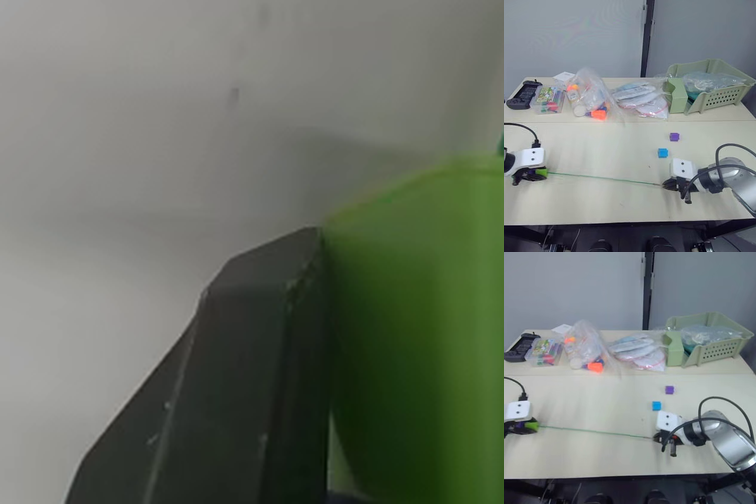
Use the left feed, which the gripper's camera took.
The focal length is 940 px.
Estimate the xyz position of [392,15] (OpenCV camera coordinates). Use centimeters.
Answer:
(1.6, -2.7, 10.4)

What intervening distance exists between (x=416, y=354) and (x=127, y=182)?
0.164 feet

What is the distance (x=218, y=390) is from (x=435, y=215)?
0.99 inches

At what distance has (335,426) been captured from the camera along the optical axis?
9.8cm

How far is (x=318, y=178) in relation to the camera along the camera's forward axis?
0.370 feet

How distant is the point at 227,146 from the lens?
0.12m

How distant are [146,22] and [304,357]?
0.05m

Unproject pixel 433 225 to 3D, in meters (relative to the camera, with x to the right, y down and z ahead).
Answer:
(0.016, -0.002, 0.081)

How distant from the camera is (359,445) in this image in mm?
95

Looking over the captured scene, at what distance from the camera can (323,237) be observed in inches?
3.73

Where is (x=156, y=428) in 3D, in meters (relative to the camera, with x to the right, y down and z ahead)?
(-0.006, 0.012, 0.069)

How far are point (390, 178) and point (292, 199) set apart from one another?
0.040 ft

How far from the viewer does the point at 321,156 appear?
0.11 meters

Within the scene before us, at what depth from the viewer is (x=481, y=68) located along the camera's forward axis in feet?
0.34

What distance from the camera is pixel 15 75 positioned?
0.397ft

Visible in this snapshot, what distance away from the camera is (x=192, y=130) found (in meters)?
0.12
